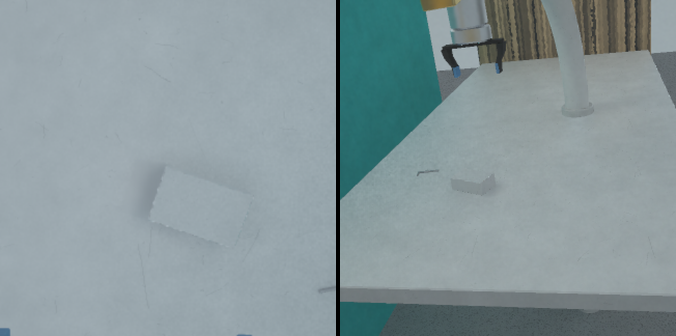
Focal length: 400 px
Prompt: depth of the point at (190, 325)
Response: roughly 371 millimeters

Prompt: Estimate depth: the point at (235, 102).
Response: roughly 351 millimeters

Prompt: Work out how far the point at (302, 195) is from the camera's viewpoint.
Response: roughly 358 millimeters

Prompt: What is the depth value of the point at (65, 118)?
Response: roughly 353 millimeters

